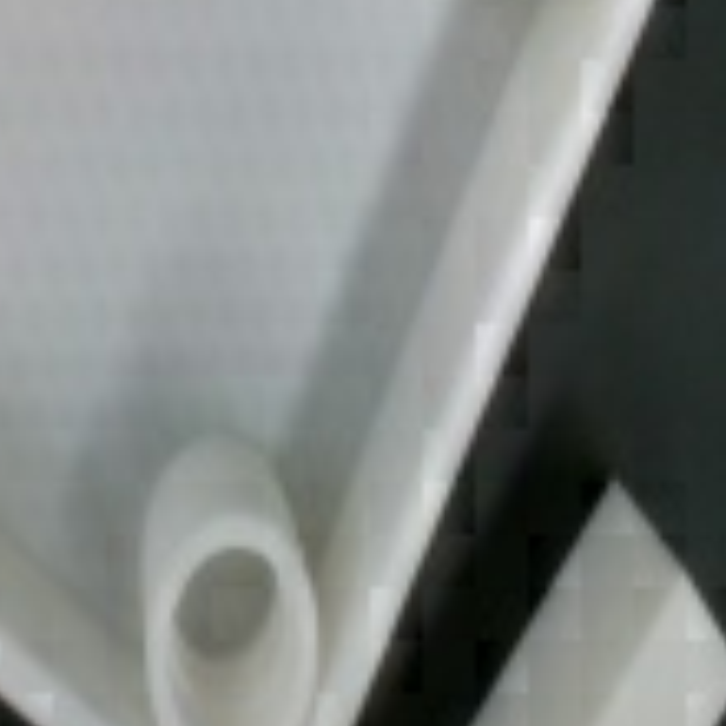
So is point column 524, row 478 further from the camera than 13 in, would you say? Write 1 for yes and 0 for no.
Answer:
0
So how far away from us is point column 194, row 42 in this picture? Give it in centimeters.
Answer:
20.1
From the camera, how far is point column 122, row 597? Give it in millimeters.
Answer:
216
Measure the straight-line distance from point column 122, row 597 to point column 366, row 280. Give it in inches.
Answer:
2.5
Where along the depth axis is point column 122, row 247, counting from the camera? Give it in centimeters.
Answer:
20.4
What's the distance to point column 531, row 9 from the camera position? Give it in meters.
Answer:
0.217
